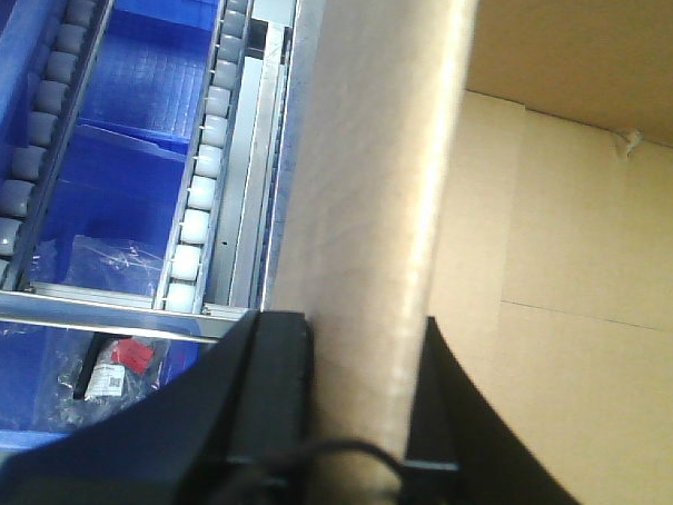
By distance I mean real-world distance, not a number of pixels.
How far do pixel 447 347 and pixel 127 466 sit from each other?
6.0cm

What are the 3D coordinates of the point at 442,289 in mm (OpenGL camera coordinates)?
(62, -22, -325)

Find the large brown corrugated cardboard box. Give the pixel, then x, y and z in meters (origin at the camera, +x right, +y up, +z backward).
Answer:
(375, 207), at (0.006, 0.007, -0.085)

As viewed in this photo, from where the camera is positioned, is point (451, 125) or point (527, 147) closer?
point (451, 125)

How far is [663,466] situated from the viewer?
34.3 centimetres

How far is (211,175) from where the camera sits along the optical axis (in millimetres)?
535

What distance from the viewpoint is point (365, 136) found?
9.5 centimetres

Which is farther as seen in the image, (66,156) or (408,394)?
(66,156)

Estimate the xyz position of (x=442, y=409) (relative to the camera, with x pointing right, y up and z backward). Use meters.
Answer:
(0.016, -0.024, -0.085)

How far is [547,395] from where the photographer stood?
331 millimetres

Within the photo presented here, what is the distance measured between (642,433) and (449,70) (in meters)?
0.342

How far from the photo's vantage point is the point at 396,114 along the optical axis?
0.085 m

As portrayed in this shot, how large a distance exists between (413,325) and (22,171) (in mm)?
505

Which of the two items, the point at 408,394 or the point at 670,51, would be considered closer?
the point at 408,394

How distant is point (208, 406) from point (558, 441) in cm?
30.3

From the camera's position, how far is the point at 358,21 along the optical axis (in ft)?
0.381

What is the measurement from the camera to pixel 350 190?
0.320 ft

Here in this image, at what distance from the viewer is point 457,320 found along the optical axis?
0.323 m
